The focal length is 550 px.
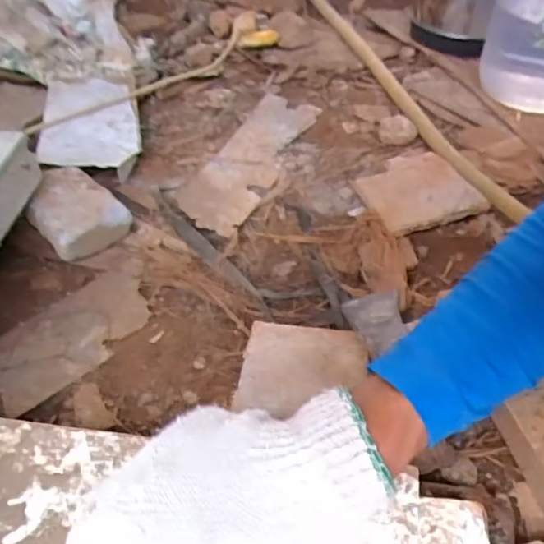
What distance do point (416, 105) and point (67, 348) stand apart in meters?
0.529

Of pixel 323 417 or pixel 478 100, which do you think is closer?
pixel 323 417

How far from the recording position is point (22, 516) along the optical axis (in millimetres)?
345

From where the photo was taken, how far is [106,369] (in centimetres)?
48.1

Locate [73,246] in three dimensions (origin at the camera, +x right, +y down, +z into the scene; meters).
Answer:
(-0.190, -0.025, 0.528)

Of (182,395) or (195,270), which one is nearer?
(182,395)

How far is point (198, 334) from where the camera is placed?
509 millimetres

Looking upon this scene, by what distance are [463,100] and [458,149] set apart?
0.300 ft

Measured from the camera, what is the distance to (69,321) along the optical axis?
1.671 feet

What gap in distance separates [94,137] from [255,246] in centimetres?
25.3

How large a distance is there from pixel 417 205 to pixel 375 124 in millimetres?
164

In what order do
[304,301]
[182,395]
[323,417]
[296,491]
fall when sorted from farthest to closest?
[304,301] → [182,395] → [323,417] → [296,491]

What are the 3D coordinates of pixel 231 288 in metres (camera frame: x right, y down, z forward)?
(-0.039, 0.016, 0.536)

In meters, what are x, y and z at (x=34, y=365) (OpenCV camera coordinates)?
(-0.206, 0.081, 0.478)

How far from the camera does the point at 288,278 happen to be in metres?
0.547

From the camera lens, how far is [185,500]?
24.3cm

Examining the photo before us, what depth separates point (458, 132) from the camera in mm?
688

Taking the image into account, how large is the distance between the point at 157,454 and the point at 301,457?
69 mm

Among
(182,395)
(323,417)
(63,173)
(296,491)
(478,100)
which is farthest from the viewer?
(478,100)

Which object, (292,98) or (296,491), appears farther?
(292,98)

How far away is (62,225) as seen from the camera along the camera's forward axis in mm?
528

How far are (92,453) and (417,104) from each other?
59.3 centimetres

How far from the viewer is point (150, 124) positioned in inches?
28.55
